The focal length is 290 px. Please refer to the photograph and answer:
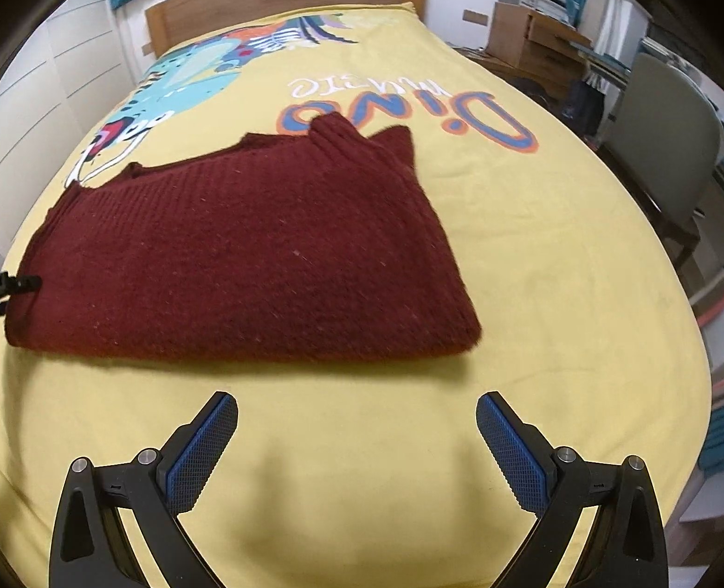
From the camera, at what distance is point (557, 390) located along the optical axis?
0.507 feet

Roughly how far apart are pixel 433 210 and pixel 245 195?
0.488ft

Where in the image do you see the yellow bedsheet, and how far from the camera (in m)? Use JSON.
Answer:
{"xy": [550, 271], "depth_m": 0.202}

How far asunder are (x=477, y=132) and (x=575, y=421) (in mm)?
336

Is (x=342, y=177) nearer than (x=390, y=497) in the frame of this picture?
No

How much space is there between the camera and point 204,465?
0.071m

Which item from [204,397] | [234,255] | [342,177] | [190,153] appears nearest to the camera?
[204,397]

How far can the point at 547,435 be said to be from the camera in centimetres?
14.0

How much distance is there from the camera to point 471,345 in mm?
145

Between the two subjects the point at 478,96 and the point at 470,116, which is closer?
the point at 470,116

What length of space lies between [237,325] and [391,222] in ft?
0.381

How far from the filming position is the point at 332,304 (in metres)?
0.161

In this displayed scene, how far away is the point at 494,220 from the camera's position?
0.741ft

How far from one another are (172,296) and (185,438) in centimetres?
13.5

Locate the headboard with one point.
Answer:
(280, 1)

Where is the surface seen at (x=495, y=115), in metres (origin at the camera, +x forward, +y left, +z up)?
(0.358, -0.213, 0.290)

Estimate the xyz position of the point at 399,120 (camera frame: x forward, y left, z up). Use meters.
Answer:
(0.309, -0.047, 0.218)

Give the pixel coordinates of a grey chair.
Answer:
[662,146]

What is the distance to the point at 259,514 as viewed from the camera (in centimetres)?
11.8

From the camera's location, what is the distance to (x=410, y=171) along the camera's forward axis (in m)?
0.205
